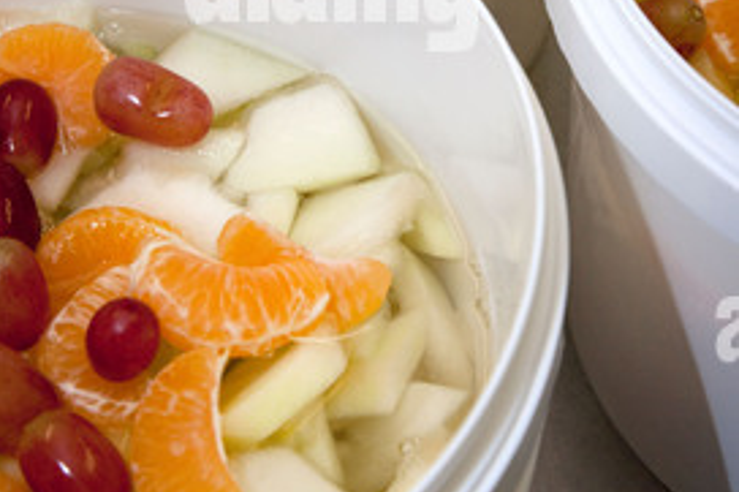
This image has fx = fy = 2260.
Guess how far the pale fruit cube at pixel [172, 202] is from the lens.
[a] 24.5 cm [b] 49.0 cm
[b]
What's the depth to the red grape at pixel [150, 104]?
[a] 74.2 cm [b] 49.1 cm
[b]
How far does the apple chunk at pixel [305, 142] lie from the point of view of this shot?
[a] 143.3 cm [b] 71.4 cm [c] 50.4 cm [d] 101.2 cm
[c]
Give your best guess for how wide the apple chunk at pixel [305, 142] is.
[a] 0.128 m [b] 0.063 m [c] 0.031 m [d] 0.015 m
[c]
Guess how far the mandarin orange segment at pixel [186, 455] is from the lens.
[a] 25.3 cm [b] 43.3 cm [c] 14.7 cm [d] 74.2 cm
[b]
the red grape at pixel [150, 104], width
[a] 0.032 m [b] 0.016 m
[b]
